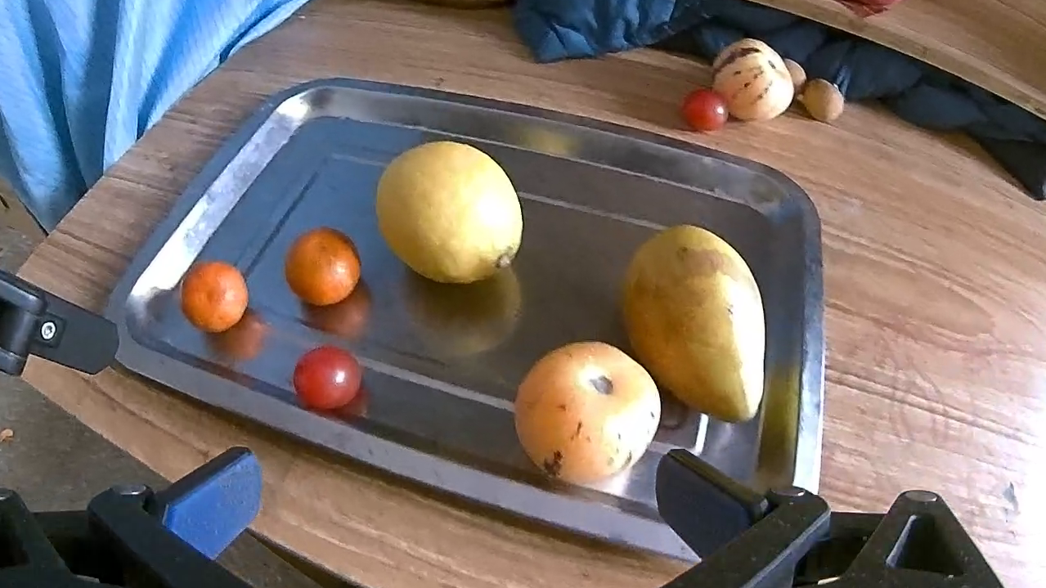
- What's the distance between the lemon at pixel (449, 207) and the tomato at pixel (326, 377)?
- 7.8 centimetres
- Would a 12 centimetres slot accommodate the lemon at pixel (449, 207) widthwise?
- Yes
- I'm about to grab the tomato at pixel (326, 377). How wide is it?
- 2.6 centimetres
- How far away does the tomato at pixel (326, 377) sit from the point where this was shot?
- 21.9 centimetres
- Give the depth of the tray at pixel (444, 358) relative to the camera.
- 24.4 centimetres
